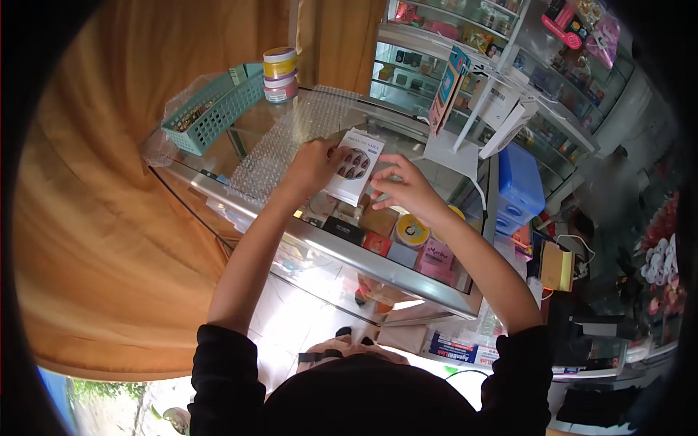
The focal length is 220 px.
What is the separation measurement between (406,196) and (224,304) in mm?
274

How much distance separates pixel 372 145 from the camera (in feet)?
1.17

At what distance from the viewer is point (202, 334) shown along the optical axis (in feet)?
0.72

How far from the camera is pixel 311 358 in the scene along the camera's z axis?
42.8cm

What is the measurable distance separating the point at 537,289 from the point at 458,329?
32.1cm

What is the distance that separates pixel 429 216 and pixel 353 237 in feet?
0.85

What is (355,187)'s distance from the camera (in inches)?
13.12

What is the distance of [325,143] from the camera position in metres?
0.31

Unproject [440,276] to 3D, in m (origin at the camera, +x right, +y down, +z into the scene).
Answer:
(0.181, 0.084, 0.434)

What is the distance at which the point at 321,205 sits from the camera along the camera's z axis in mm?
569

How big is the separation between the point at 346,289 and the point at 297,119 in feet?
3.50

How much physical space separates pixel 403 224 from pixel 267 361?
46.26 inches

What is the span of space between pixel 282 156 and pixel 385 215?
0.937 ft

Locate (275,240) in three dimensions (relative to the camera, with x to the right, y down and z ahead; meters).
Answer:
(-0.099, 0.006, 0.270)

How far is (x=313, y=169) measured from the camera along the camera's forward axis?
0.29 meters

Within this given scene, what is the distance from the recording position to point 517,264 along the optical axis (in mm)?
501

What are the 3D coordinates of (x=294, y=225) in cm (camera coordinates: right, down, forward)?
(-9.4, -1.6, 34.6)

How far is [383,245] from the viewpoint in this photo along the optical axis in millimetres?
507
